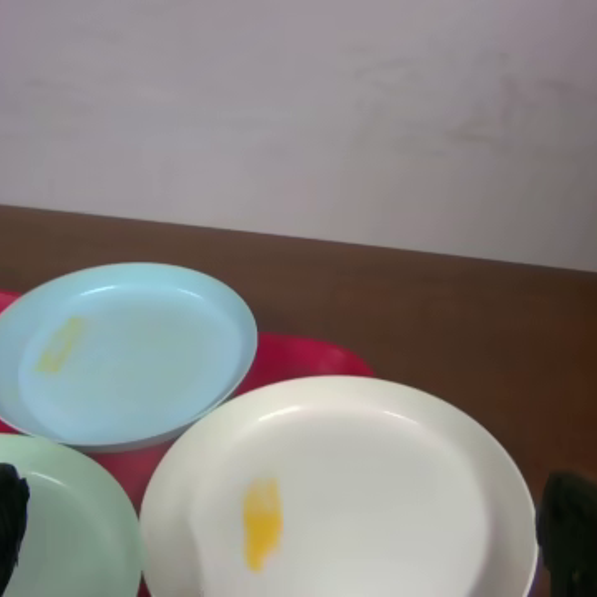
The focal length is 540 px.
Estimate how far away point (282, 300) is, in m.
0.496
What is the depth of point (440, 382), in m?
0.405
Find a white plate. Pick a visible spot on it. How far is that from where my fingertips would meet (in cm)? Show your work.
Where the fingertips would meet: at (277, 494), depth ~ 9.5 cm
White plate: at (407, 513), depth ~ 27.1 cm
Ahead = object depth - fingertip depth = 27.1 - 9.5 = 17.6 cm
Right of the fingertips ~ 6.5 cm
Down from the fingertips ~ 7.5 cm
Total distance = sqrt(ahead**2 + right**2 + down**2) = sqrt(17.6**2 + 6.5**2 + 7.5**2) = 20.2 cm
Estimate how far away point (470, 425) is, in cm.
29.3
